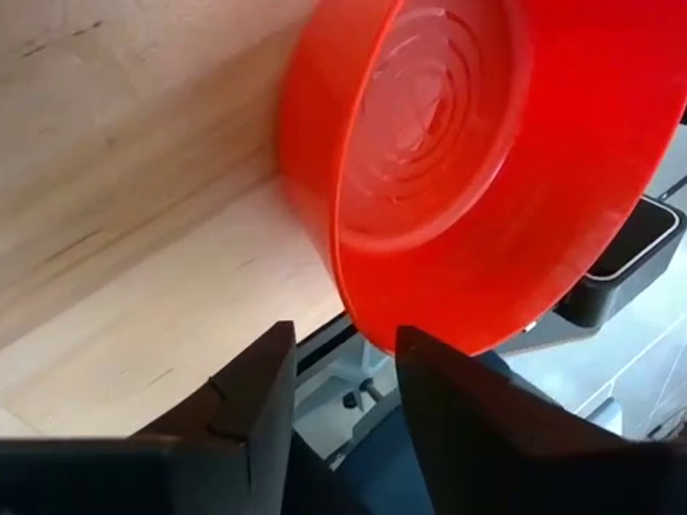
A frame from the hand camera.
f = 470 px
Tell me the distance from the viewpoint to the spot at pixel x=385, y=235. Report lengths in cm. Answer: Roughly 16 cm.
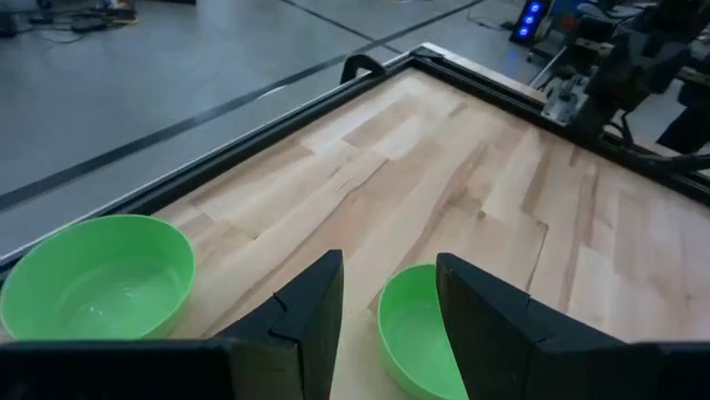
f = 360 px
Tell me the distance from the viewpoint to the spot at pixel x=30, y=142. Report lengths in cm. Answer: Roughly 152 cm.
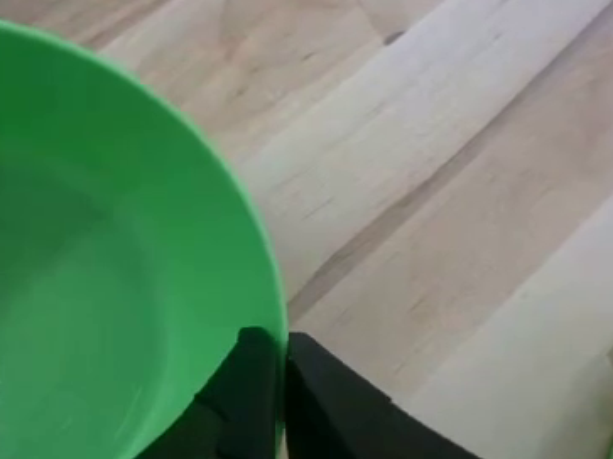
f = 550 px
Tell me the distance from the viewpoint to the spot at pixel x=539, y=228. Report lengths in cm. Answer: Roughly 19 cm.
